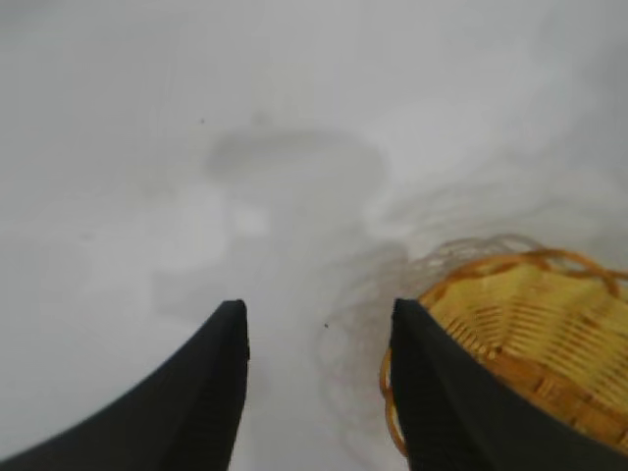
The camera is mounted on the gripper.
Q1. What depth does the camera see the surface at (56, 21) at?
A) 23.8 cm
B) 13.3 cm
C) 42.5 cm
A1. A) 23.8 cm

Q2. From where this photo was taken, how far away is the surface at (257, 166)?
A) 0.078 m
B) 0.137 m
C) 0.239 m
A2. C) 0.239 m

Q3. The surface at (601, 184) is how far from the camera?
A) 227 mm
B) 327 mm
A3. A) 227 mm

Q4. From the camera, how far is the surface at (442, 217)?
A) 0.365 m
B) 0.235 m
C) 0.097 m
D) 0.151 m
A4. B) 0.235 m

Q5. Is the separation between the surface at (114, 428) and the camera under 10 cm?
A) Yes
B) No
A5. A) Yes

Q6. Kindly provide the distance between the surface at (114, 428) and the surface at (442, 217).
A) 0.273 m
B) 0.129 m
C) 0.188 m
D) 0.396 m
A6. C) 0.188 m

